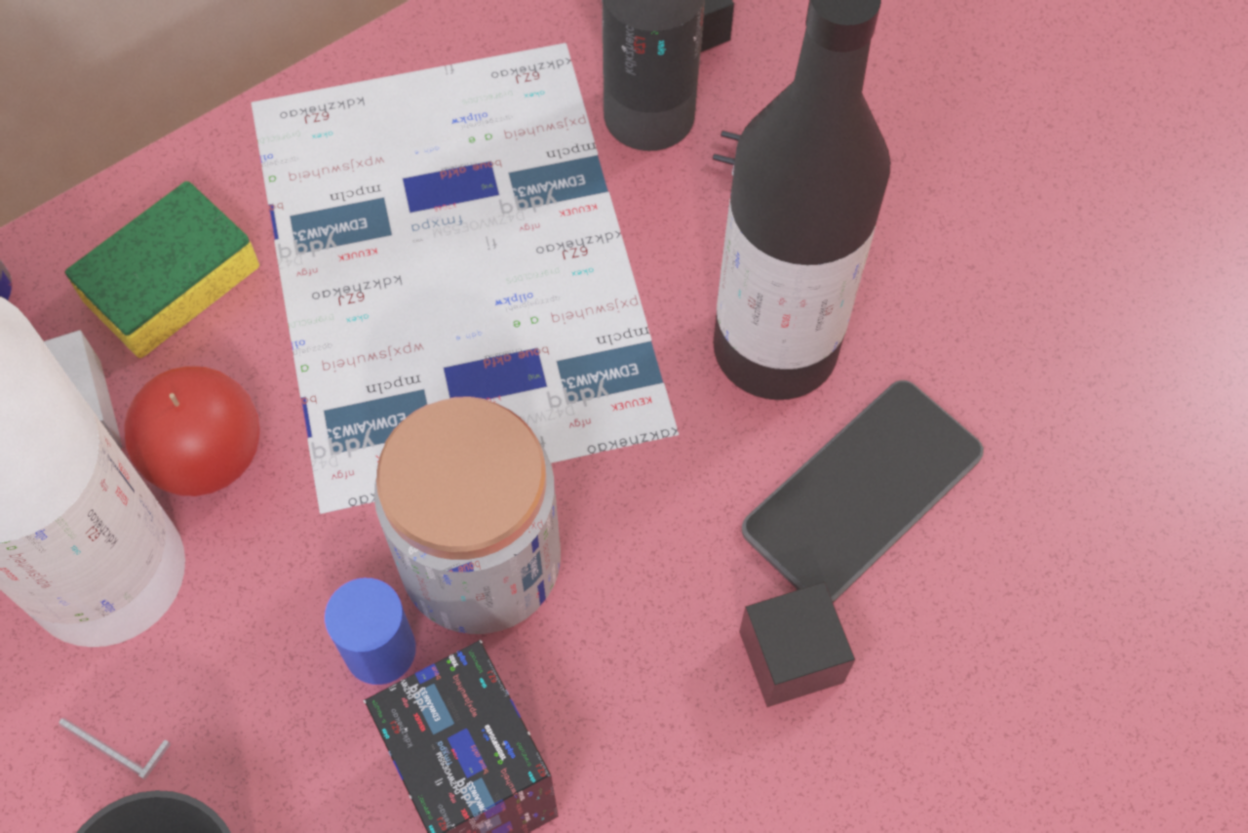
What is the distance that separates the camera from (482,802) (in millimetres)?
677

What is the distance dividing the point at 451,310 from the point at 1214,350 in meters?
0.459

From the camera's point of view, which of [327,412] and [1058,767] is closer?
[1058,767]

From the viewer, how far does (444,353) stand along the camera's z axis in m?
0.890

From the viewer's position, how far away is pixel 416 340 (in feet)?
2.933

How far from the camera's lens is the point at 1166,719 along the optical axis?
0.796 metres

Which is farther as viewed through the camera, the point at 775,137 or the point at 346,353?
the point at 346,353

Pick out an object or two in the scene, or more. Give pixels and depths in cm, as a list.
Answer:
- sponge (163, 268): 87.6 cm
- cylinder (370, 631): 75.2 cm

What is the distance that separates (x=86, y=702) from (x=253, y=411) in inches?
7.03

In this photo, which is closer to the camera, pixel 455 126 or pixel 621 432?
pixel 621 432

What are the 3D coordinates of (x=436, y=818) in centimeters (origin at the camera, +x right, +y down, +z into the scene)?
(-8.5, 18.2, 67.4)

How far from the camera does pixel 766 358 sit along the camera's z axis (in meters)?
0.835

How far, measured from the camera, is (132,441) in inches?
31.70

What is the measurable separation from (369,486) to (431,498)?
0.481 feet

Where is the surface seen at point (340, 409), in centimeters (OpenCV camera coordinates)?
(-16.6, -0.4, 87.4)

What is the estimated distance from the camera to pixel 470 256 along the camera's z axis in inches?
36.23

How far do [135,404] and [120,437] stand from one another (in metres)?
0.064

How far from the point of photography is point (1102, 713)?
797 millimetres
